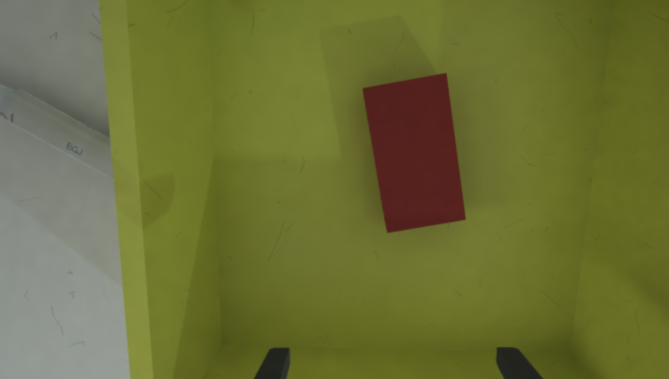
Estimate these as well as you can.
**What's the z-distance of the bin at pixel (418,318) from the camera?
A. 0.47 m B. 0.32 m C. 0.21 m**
C.

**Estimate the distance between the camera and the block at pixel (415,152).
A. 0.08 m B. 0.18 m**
B.

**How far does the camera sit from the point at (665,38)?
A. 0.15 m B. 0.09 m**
A.

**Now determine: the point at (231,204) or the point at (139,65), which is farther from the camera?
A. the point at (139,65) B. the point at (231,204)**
B.

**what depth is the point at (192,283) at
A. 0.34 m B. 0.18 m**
B.

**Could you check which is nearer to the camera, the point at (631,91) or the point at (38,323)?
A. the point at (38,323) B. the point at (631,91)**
B.

